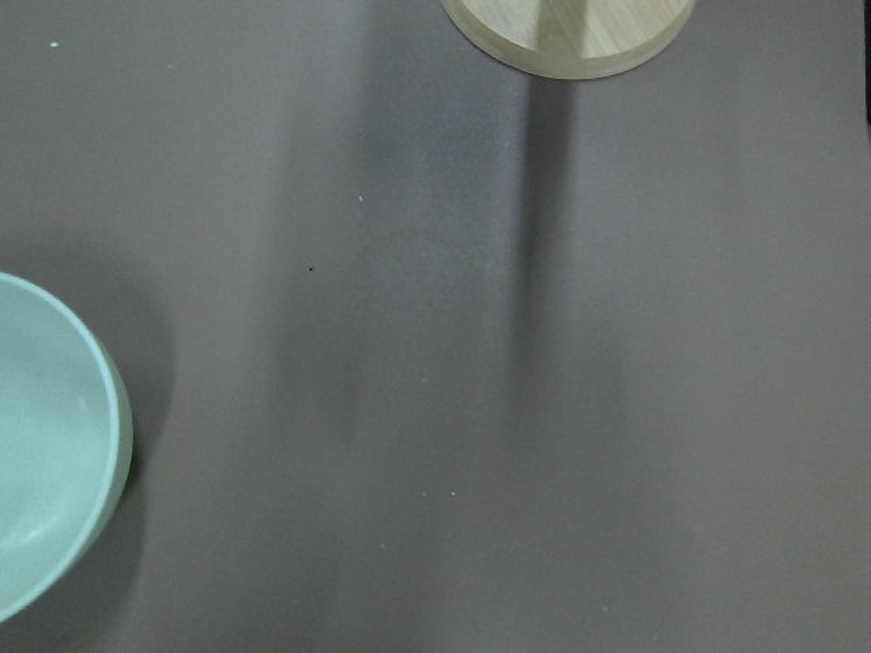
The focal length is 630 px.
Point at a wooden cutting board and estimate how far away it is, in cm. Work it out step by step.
Location: (564, 40)
Opposite edges: (470, 39), (672, 39)
Apparent size = 672 - 470 = 202 px
Actual size ≈ 11.0 cm
Distance from the camera = focal length * actual size / apparent size = 630 * 11.0 / 202 = 34.3 cm
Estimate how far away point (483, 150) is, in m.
0.33
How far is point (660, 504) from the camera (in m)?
0.29
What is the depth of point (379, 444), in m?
0.29
